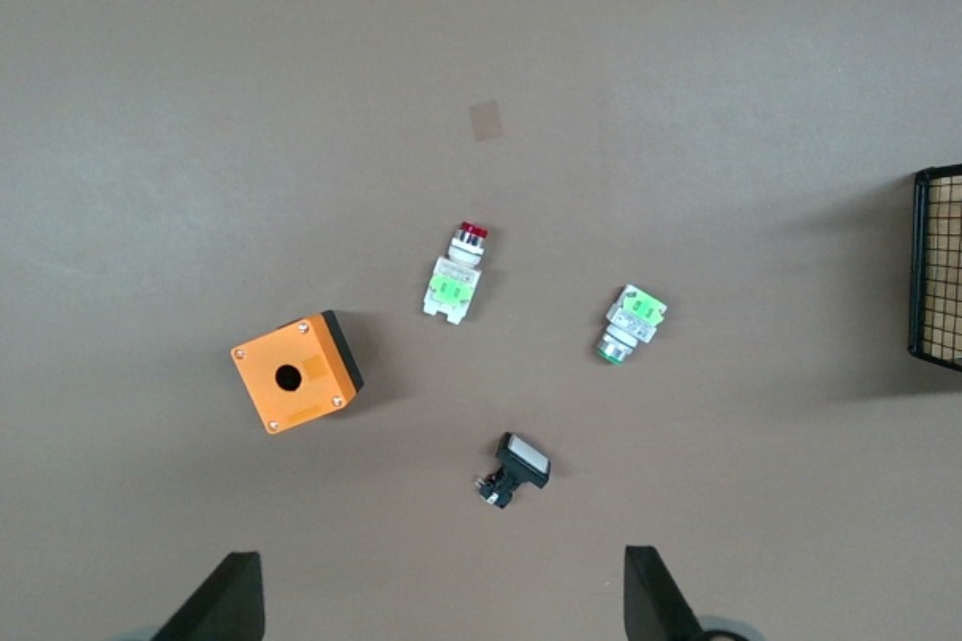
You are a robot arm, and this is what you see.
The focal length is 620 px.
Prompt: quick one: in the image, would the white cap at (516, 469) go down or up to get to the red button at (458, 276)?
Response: up

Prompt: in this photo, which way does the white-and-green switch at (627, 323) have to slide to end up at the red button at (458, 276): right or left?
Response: left

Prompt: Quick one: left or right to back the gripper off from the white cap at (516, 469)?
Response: left

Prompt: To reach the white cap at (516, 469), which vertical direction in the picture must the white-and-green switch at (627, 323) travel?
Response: down

